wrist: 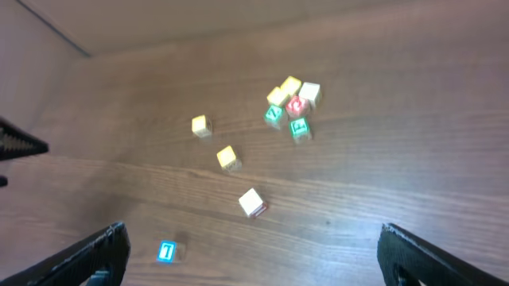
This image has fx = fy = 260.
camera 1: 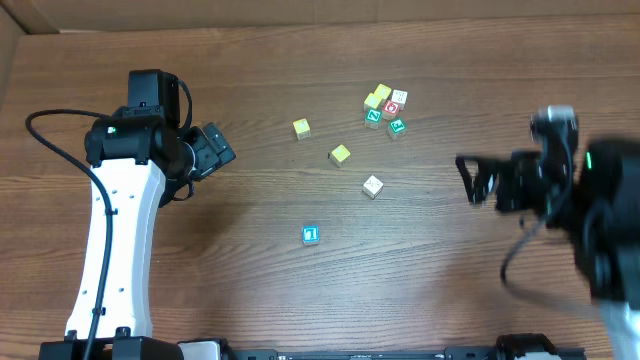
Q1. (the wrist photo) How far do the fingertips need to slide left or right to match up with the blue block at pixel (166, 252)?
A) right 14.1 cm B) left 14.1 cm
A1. B

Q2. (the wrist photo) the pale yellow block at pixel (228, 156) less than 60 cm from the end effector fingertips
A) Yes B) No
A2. A

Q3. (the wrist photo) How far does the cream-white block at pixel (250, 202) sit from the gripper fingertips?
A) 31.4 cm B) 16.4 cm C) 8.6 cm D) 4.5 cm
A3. A

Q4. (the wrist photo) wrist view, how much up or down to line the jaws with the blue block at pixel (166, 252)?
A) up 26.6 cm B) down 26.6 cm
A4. B

